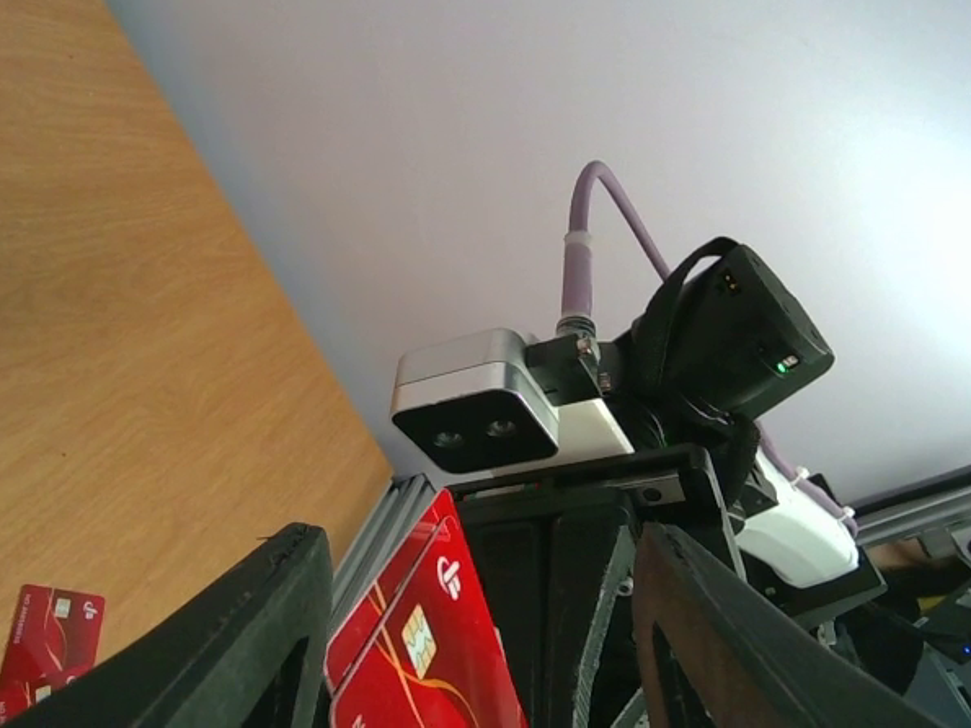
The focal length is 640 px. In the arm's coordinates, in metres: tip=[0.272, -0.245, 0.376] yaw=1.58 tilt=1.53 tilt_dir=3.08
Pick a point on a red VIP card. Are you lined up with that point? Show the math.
Red VIP card: at (350, 639)
Going straight down, the gripper lands at: (349, 613)
Error right in the picture: about 0.002 m
Error up in the picture: about -0.003 m
Picture right, in the arm's axes = (cos(yaw), sin(yaw)) = (cos(1.58), sin(1.58)) = (-0.009, 1.000)
Picture up, in the arm's axes = (-sin(yaw), cos(yaw)) = (-1.000, -0.009)
Move = error right * picture right + error up * picture up = 0.002 * (-0.009, 1.000) + (-0.003) * (-1.000, -0.009) = (0.003, 0.002) m
Goal = tip + move = (0.272, -0.245) + (0.003, 0.002) = (0.275, -0.243) m
Distance to move = sqrt(0.003^2 + 0.002^2) = 0.004 m
Lined up (within 0.02 m)? 0.004 < 0.02, so yes
